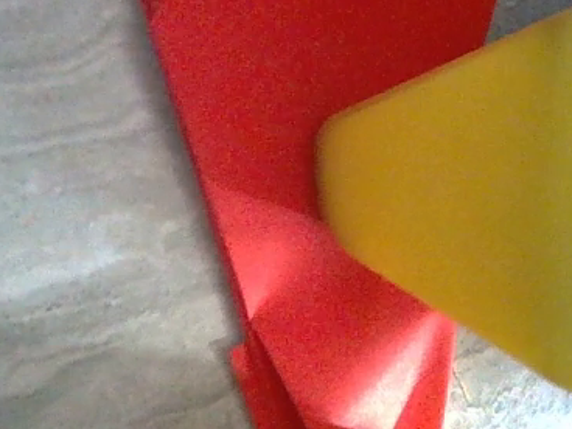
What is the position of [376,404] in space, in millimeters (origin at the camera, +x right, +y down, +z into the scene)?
(13, 28, 88)

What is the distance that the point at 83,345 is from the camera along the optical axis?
0.229 feet

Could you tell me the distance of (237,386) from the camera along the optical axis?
7.9 cm

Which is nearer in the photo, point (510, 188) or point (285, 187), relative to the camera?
point (510, 188)

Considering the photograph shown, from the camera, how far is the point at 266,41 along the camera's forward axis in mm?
77

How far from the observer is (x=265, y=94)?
7.7cm

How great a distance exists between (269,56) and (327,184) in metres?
0.02

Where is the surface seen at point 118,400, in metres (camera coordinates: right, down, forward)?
(-0.019, 0.021, 0.072)

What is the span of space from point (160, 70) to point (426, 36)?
0.04m

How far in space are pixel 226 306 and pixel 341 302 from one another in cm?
1.6

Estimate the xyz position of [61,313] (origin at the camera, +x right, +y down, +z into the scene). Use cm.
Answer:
(-2.4, 1.1, 6.9)

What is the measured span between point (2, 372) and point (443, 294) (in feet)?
0.15

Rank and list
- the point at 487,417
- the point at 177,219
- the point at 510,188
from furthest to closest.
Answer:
the point at 487,417, the point at 177,219, the point at 510,188

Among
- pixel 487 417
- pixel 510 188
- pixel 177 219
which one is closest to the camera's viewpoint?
pixel 510 188

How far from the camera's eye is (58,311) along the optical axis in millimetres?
68

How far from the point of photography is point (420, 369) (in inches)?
3.60

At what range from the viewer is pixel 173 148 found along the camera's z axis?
0.07 meters

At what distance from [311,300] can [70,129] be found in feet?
0.12

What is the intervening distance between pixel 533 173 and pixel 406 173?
16 millimetres

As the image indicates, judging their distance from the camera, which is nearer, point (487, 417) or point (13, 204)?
point (13, 204)

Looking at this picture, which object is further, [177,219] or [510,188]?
[177,219]

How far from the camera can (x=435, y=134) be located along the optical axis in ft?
0.20

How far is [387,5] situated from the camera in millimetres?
85
